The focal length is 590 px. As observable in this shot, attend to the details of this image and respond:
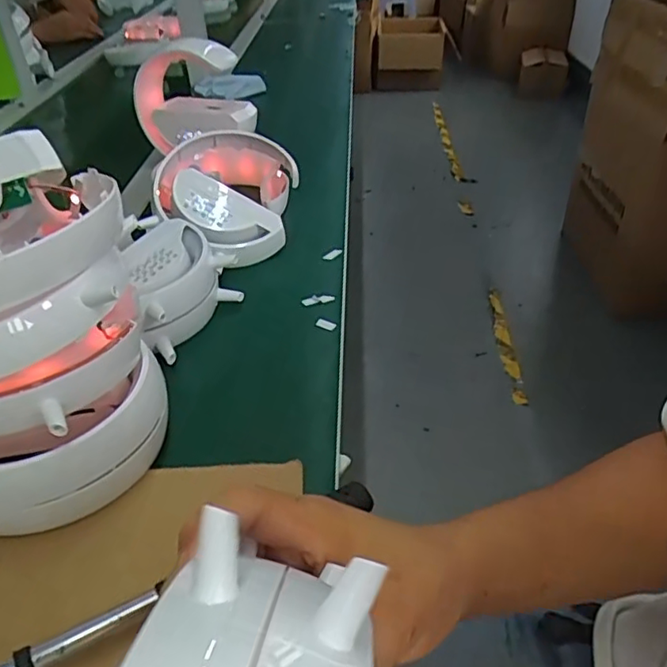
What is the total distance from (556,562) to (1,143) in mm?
410

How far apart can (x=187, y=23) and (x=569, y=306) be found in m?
1.124

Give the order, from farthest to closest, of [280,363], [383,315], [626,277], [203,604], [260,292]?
1. [383,315]
2. [626,277]
3. [260,292]
4. [280,363]
5. [203,604]

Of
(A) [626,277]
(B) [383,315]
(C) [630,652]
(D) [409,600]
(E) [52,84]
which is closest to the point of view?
(D) [409,600]

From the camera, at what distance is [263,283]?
0.571 m

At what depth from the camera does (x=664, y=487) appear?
1.130 ft

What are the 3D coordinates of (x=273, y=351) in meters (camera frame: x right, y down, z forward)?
(-0.051, 0.015, 0.511)

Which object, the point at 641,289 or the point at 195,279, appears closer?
the point at 195,279

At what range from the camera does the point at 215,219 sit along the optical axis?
0.596 metres

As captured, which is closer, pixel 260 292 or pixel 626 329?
pixel 260 292

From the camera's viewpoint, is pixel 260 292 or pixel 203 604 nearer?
pixel 203 604

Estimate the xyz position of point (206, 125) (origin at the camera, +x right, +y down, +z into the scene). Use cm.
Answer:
(-16.2, -26.5, 75.7)

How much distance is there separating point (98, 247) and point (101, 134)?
3.814 feet

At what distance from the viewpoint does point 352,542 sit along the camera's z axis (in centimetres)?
24.3

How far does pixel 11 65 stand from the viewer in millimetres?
1134

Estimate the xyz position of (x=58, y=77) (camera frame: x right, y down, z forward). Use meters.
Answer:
(-0.596, -0.555, 1.287)

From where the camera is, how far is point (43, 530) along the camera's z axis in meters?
0.360

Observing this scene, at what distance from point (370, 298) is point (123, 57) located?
97.5 cm

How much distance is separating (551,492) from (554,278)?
1.384 meters

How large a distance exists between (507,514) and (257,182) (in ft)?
1.815

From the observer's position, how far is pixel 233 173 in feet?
2.459

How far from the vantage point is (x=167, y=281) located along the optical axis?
493mm

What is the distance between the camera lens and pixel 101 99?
1.371m
